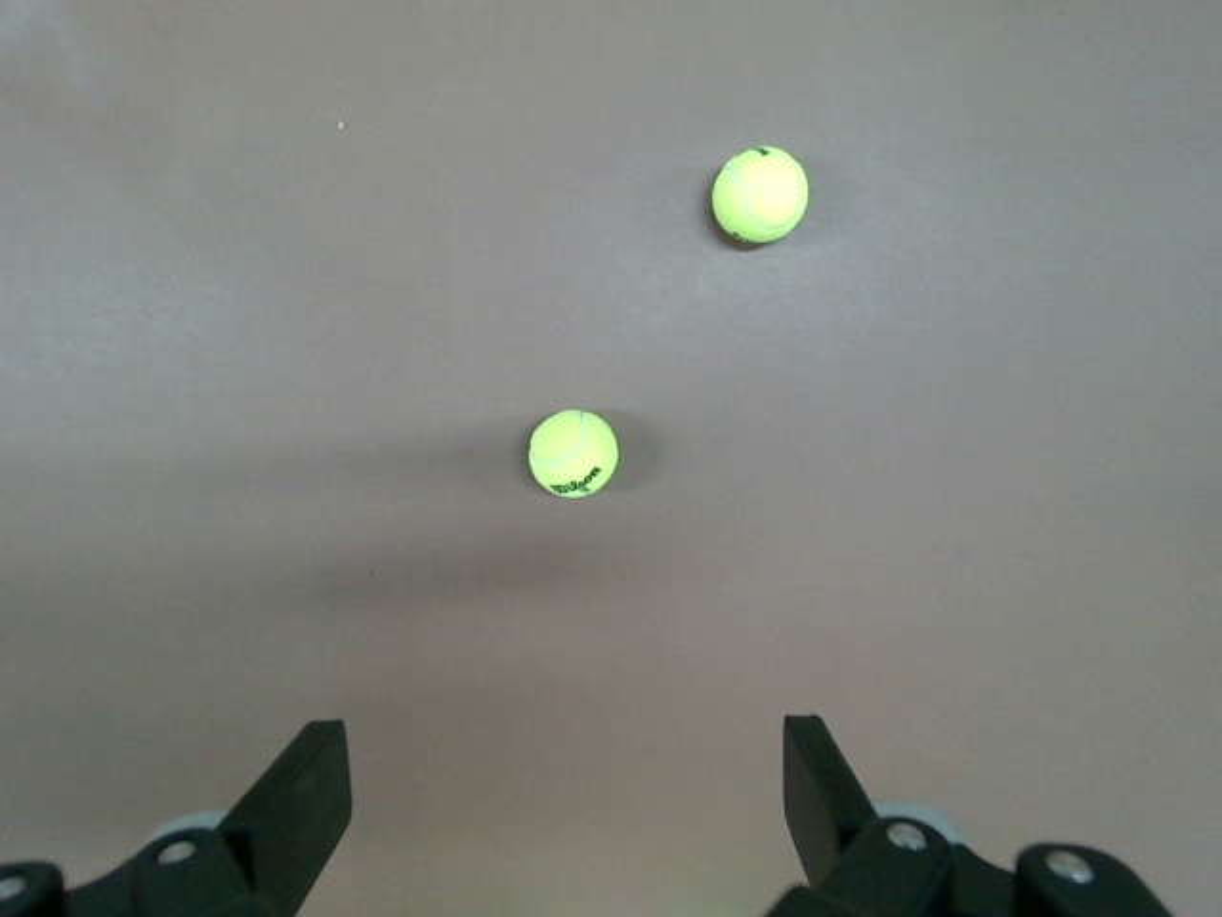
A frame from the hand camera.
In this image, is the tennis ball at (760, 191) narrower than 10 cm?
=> Yes
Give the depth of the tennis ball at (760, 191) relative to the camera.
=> 51.6 cm
